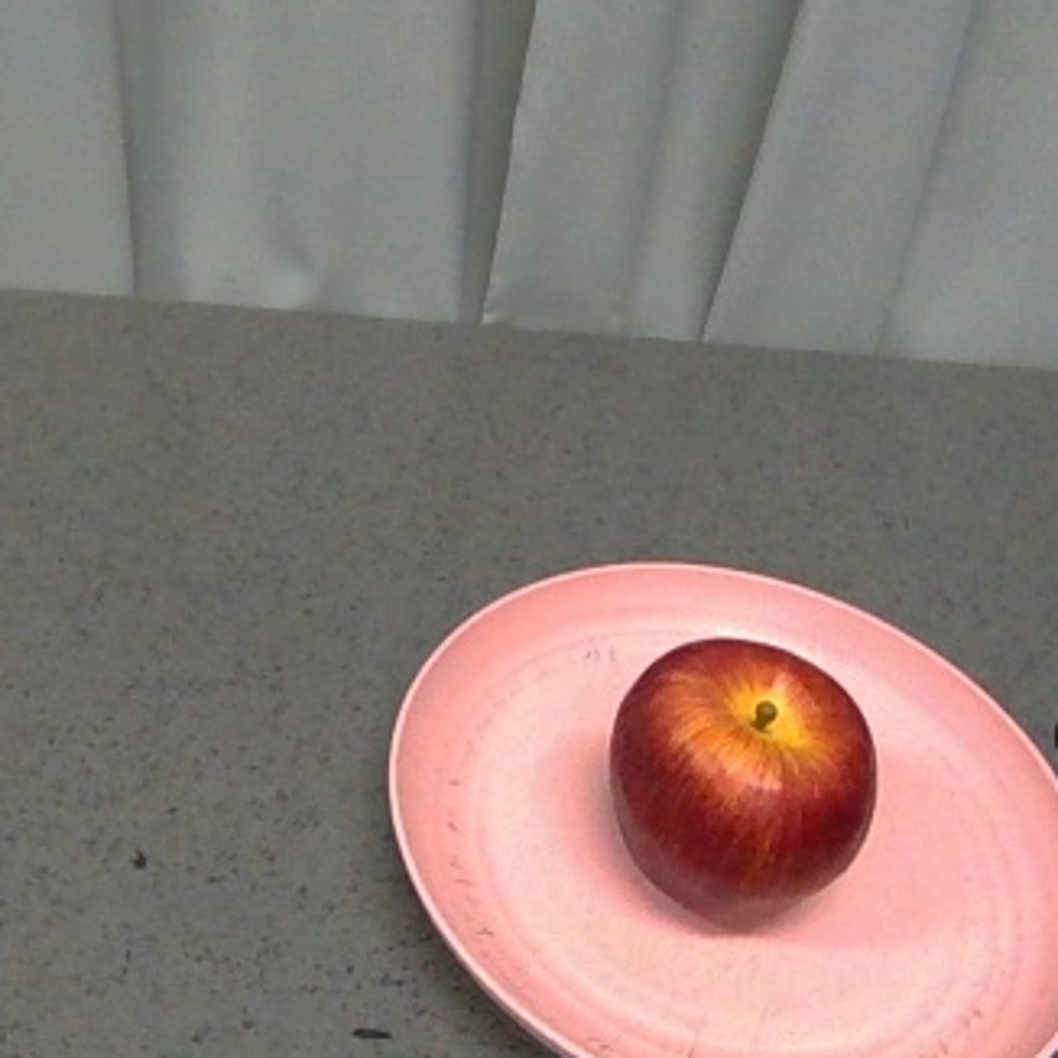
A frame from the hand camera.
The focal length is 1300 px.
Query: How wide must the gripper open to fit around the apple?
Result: 3.0 inches.
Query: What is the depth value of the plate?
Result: 15.1 inches.
